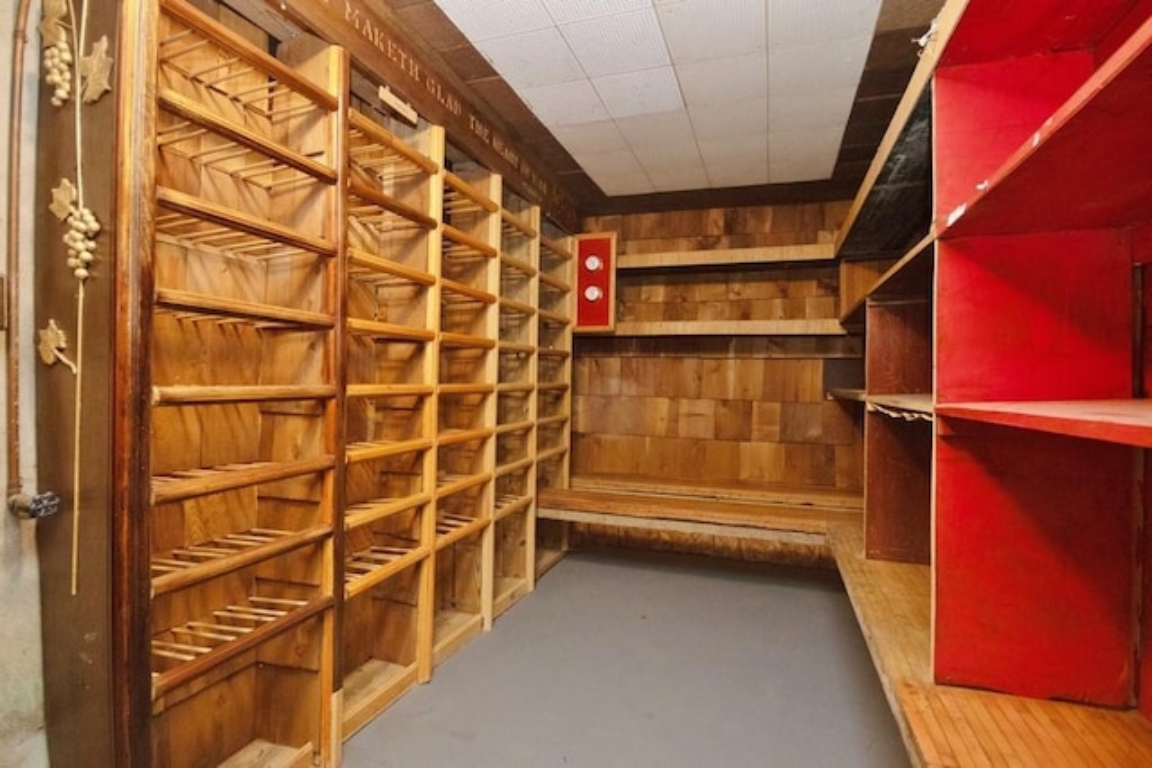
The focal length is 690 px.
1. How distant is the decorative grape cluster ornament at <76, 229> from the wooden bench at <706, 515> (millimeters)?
Estimated: 2553 millimeters.
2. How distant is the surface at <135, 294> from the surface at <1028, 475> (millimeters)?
Estimated: 2003 millimeters.
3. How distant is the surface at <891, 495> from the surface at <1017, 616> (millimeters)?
Estimated: 937 millimeters.
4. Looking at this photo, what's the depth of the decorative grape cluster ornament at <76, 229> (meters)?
1.492 meters.
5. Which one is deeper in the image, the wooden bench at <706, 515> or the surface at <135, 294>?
My answer is the wooden bench at <706, 515>.
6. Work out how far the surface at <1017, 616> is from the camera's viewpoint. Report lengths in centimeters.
The surface at <1017, 616> sits about 154.0 centimeters away.
